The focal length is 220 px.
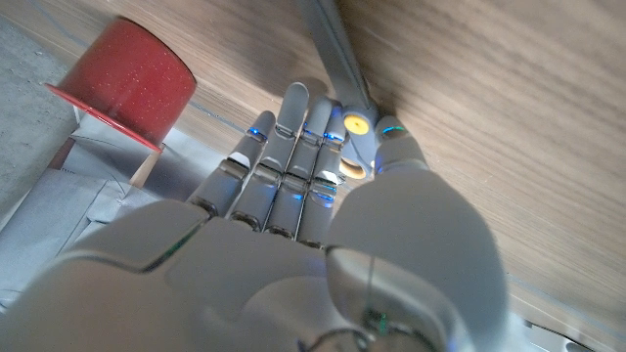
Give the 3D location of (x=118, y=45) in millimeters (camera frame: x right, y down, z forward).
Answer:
(-174, -113, 193)

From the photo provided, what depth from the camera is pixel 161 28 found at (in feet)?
0.550

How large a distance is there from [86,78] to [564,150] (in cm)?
32.9

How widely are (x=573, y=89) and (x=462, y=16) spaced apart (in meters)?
0.048

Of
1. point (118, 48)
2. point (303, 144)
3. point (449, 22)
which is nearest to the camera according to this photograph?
point (449, 22)

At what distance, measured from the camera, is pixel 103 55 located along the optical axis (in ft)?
0.632

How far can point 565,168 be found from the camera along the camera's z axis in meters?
0.107

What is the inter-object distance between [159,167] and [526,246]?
0.710 meters

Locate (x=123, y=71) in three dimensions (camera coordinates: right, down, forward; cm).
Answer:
(-17.2, -9.3, 19.6)

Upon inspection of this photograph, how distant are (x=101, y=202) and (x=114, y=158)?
0.107 metres

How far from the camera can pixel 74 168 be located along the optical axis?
1.834 ft

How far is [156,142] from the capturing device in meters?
0.235

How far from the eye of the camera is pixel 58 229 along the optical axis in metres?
0.517

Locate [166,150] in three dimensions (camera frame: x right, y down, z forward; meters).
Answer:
(-0.390, -0.081, 0.572)

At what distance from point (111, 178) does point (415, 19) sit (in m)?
0.742

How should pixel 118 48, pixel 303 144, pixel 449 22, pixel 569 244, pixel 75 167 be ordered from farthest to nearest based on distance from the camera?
pixel 75 167 → pixel 118 48 → pixel 569 244 → pixel 303 144 → pixel 449 22

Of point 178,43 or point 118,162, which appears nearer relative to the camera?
point 178,43

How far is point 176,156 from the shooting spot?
0.568m

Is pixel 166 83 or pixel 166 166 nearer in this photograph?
pixel 166 83

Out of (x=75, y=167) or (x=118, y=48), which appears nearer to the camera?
(x=118, y=48)

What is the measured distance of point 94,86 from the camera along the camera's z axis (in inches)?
7.36

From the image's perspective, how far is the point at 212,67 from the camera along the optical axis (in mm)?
184

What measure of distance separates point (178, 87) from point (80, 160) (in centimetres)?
56.5
